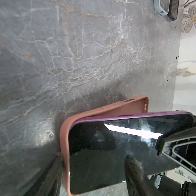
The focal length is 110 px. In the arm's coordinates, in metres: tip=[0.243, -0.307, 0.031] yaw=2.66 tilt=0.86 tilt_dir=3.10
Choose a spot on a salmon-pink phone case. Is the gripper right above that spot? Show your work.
Salmon-pink phone case: pixel (105, 110)
Spot straight below the gripper: (88, 158)
Gap right in the picture ≈ 0.031 m
Gap up in the picture ≈ 0.033 m
Picture right, in the arm's axes = (cos(yaw), sin(yaw)) = (cos(2.66), sin(2.66)) = (-0.886, 0.463)
Picture up, in the arm's axes = (-sin(yaw), cos(yaw)) = (-0.463, -0.886)
Move = gap right · picture right + gap up · picture up = 0.031 · (-0.886, 0.463) + 0.033 · (-0.463, -0.886) = (-0.043, -0.015) m
Goal = tip + move = (0.243, -0.307) + (-0.043, -0.015) = (0.200, -0.322) m
Distance to move = √((-0.043)² + (-0.015)²) = 0.046 m
Lined up (within 0.02 m)? 0.046 ≥ 0.02, so no
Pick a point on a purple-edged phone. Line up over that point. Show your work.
Purple-edged phone: pixel (110, 152)
Spot straight below the gripper: (88, 158)
Gap right in the picture ≈ 0.020 m
Gap up in the picture ≈ -0.001 m
Picture right, in the arm's axes = (cos(yaw), sin(yaw)) = (cos(2.66), sin(2.66)) = (-0.886, 0.463)
Picture up, in the arm's axes = (-sin(yaw), cos(yaw)) = (-0.463, -0.886)
Move = gap right · picture right + gap up · picture up = 0.020 · (-0.886, 0.463) + (-0.001) · (-0.463, -0.886) = (-0.017, 0.010) m
Goal = tip + move = (0.243, -0.307) + (-0.017, 0.010) = (0.226, -0.297) m
Distance to move = √((-0.017)² + 0.010²) = 0.01972 m
Already lined up (within 0.02 m)? 0.01972 < 0.02, so yes
